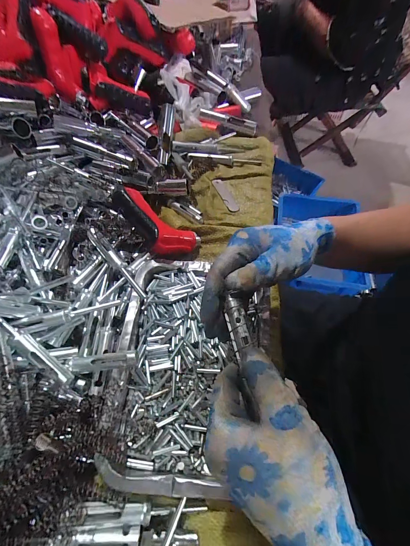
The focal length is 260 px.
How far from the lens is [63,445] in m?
0.248

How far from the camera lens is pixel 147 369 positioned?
0.303 metres

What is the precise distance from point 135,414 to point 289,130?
5.416 feet

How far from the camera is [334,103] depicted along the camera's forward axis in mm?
1118

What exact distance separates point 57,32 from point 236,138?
1.197 feet

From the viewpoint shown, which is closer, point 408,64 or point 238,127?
point 238,127

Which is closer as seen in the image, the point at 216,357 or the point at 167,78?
the point at 216,357

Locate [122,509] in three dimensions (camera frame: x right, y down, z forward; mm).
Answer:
(-74, 214, 231)

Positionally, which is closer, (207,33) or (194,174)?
(194,174)

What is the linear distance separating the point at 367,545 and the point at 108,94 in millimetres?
669

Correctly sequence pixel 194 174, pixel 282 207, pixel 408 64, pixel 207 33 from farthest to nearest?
1. pixel 408 64
2. pixel 282 207
3. pixel 207 33
4. pixel 194 174

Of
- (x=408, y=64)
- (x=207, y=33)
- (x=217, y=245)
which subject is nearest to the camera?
(x=217, y=245)

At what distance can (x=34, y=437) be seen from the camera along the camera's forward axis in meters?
0.243

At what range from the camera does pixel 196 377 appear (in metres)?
0.302

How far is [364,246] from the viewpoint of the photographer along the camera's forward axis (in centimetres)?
30.2

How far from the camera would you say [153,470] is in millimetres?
258

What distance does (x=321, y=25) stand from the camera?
2.957ft

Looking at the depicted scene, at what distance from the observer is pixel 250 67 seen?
69.5cm

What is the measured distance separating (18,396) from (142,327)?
139 millimetres

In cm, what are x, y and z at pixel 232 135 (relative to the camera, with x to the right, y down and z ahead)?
(5.6, -28.6, 53.1)

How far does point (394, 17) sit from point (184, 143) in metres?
0.993

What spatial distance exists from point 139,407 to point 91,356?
0.078m

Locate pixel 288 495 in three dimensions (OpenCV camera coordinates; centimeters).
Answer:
(4.6, 12.3, 14.1)
